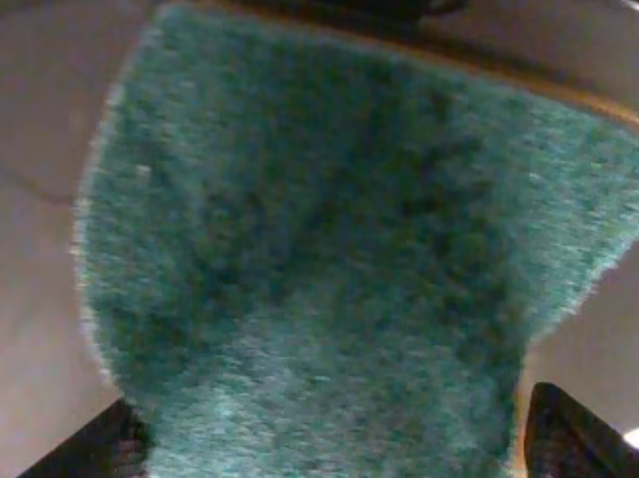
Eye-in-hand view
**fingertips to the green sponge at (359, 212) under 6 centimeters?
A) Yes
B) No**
A)

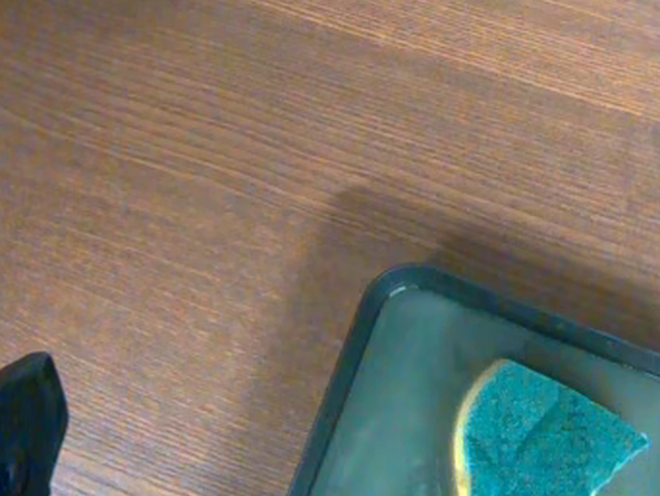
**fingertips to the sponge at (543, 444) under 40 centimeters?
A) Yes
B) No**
A)

